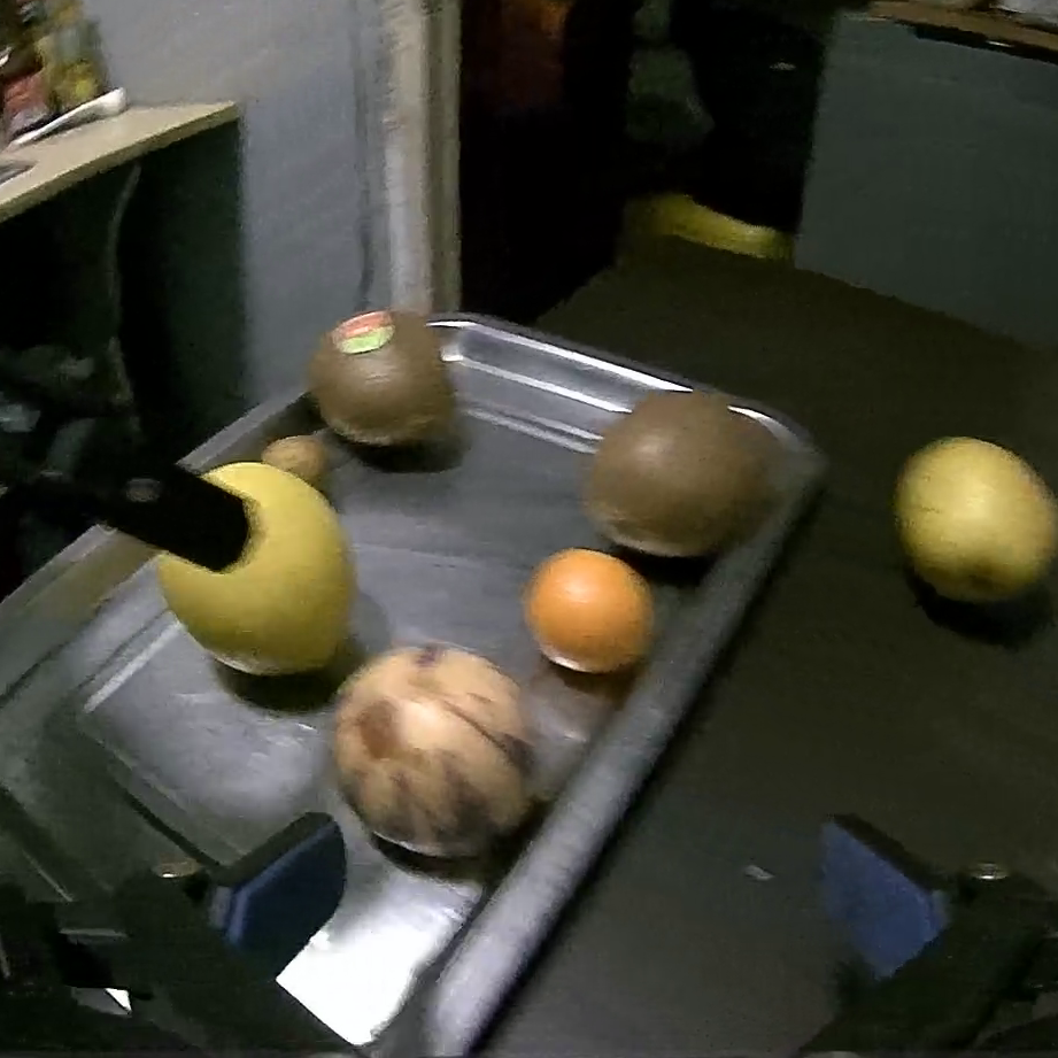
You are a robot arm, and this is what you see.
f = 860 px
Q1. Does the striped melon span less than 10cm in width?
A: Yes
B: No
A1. A

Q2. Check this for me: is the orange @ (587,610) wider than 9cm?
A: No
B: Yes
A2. A

